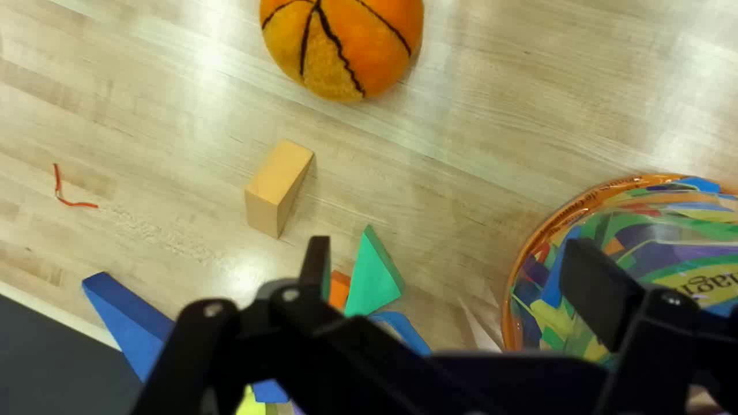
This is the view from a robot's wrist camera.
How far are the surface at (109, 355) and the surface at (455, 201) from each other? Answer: 46.5 centimeters.
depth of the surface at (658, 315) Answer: 10.6 centimeters.
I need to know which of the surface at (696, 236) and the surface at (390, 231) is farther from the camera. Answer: The surface at (390, 231).
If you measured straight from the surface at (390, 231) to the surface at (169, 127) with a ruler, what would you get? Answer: 26.3 centimeters.
